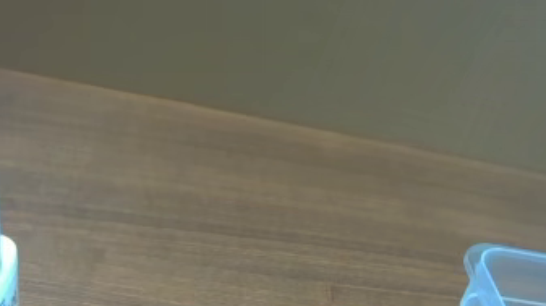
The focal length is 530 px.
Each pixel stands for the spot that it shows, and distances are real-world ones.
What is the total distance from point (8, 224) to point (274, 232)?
0.634 ft

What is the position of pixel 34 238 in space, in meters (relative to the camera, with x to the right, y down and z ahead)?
(-0.162, 0.059, 0.364)

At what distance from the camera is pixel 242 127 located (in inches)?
23.11

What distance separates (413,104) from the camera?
1.963 feet

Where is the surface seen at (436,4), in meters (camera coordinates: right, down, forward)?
(0.170, -0.154, 0.542)

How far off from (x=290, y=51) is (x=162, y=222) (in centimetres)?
25.1

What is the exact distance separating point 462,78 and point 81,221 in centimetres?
42.2

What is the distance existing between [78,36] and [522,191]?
522 mm

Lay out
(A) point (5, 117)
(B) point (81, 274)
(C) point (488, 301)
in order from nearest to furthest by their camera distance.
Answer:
(C) point (488, 301) < (B) point (81, 274) < (A) point (5, 117)

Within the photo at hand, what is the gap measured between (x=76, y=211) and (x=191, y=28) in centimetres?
24.4

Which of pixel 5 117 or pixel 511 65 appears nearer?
pixel 5 117

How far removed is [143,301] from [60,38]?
0.348m

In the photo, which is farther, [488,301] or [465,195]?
[465,195]

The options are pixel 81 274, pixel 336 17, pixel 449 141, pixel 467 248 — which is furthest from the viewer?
pixel 449 141

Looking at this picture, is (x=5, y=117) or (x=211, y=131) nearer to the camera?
(x=5, y=117)

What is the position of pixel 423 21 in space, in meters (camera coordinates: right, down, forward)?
(0.159, -0.137, 0.551)

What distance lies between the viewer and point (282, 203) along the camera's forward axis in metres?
0.468

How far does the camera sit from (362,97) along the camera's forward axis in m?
0.595

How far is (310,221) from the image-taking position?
0.451m

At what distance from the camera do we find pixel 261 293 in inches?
14.19

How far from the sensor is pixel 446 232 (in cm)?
48.0

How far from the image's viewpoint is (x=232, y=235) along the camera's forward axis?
0.412 m

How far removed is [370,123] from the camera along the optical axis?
0.611 metres
